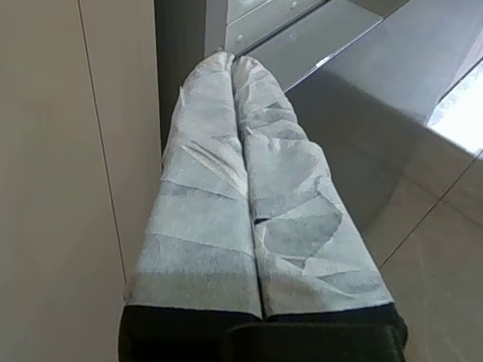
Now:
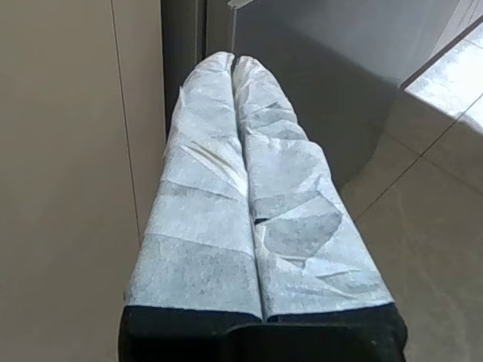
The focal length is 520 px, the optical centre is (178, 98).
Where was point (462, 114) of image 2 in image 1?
[482, 151]
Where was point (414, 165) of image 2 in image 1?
[433, 210]
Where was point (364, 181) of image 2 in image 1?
[381, 229]
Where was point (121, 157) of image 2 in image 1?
[111, 264]
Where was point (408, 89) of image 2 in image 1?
[425, 123]
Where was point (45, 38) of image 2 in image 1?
[7, 171]
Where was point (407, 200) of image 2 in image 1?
[427, 253]
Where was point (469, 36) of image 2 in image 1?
out of view
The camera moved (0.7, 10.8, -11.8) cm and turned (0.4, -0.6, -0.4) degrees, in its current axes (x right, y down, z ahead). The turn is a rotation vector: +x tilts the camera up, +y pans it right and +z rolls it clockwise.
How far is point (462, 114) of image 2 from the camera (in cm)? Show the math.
Same point in image 1: (482, 151)
Lens distortion: too large to triangulate
Depth by eye ≈ 144.3 cm
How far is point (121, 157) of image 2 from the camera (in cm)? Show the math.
Same point in image 1: (111, 264)
Lens distortion: small
Without the rotation = (111, 264) rotated by (-0.4, 0.6, 0.4) degrees = (115, 267)
Shift in y = 267 − 157 = 110 px
Pixels from centre = 267 − 98 = 169 px
Depth = (focal length × move down − pixels from centre × move ahead) / shift = (520 × 10.8 − 169 × (-11.8)) / 110 = (5616 − (-1994.2)) / 110 = 7610.2 / 110 = 69.2 cm
